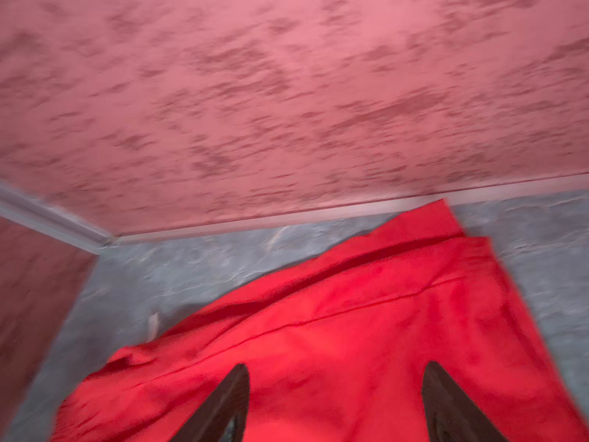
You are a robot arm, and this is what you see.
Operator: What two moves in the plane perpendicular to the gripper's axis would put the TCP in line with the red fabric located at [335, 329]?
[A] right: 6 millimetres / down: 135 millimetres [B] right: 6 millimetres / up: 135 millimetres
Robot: A
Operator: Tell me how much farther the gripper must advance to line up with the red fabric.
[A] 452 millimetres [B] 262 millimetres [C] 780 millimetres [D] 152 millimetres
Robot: D
